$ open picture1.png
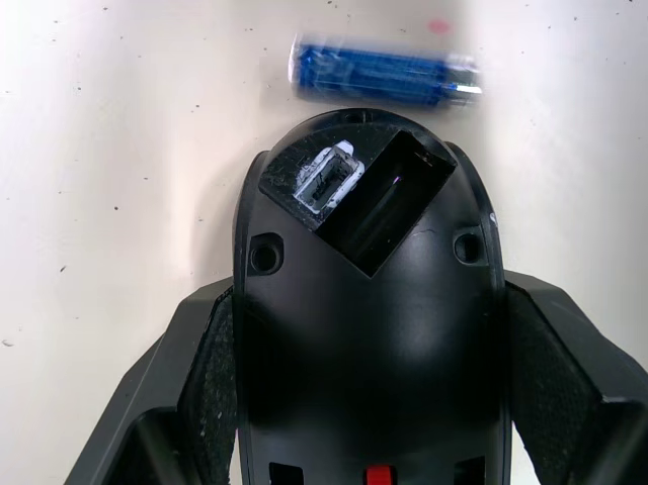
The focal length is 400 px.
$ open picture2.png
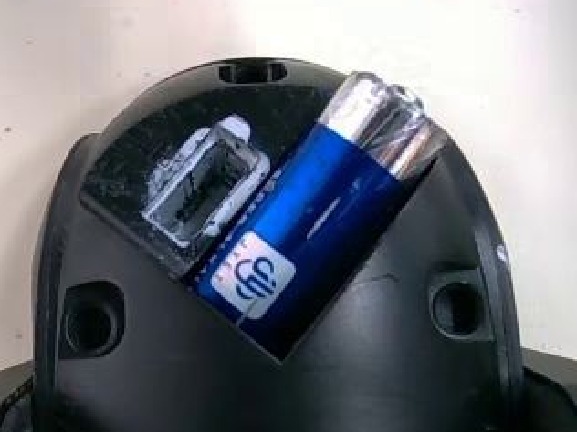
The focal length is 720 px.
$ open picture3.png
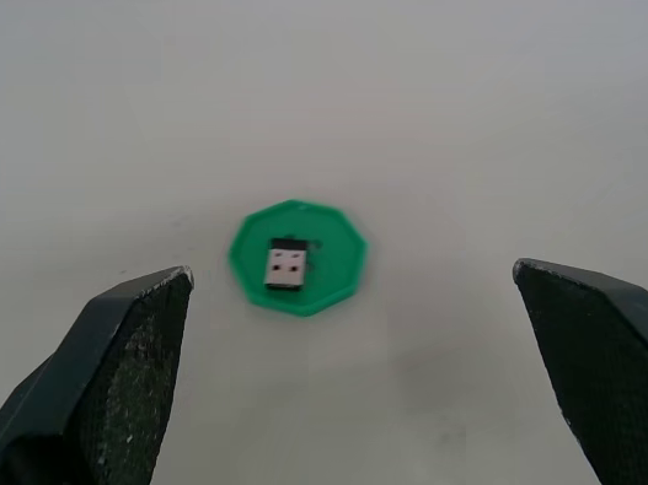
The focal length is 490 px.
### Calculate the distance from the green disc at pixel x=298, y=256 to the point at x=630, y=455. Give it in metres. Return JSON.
{"estimate_m": 0.107}

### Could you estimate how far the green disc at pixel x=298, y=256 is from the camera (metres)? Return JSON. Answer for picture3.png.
{"estimate_m": 0.159}

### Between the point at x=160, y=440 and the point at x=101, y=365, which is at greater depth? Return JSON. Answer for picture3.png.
{"estimate": "point at x=160, y=440"}

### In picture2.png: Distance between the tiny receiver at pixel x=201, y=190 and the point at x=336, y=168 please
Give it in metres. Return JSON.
{"estimate_m": 0.015}

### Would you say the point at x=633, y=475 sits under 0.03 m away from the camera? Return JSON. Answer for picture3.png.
{"estimate": false}

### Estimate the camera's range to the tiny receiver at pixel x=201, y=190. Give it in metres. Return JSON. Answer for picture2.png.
{"estimate_m": 0.082}

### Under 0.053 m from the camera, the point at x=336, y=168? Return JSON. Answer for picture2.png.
{"estimate": false}

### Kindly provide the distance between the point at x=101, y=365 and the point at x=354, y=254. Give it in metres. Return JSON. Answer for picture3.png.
{"estimate_m": 0.112}

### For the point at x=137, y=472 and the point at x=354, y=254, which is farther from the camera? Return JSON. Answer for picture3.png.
{"estimate": "point at x=354, y=254"}

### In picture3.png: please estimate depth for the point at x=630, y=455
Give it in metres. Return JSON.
{"estimate_m": 0.069}

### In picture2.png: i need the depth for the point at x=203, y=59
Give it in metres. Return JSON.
{"estimate_m": 0.115}

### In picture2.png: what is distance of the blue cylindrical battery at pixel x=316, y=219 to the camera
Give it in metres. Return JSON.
{"estimate_m": 0.081}

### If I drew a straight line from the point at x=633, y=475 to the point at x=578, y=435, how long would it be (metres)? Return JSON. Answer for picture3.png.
{"estimate_m": 0.014}

